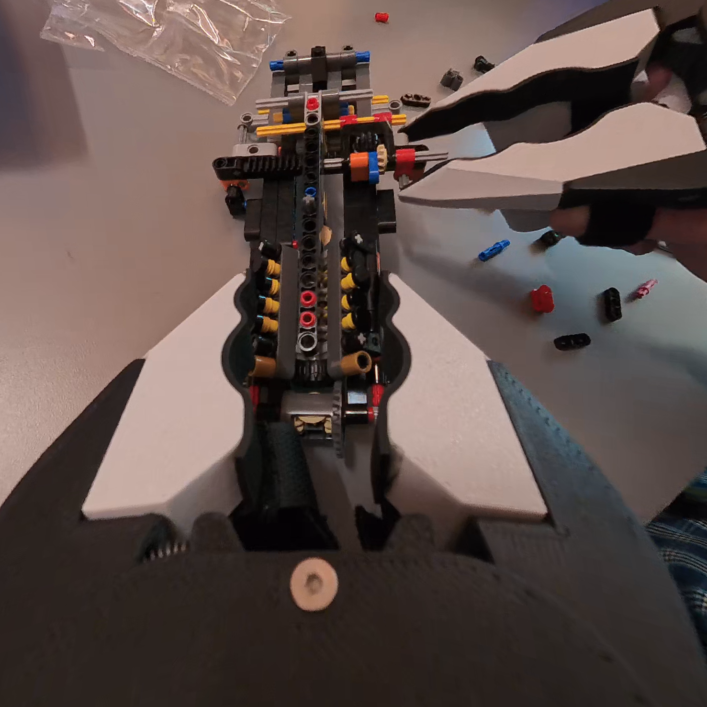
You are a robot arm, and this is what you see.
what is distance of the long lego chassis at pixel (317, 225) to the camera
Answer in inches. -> 5.7 in.
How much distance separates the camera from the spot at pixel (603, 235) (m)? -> 0.170 m.
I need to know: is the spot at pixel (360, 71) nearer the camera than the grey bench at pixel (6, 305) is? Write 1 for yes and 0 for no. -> 0
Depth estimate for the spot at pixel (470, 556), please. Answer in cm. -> 6.7 cm.
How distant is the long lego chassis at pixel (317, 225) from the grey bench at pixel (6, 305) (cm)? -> 12.8 cm.
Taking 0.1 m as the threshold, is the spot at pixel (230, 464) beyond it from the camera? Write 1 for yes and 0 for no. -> 0
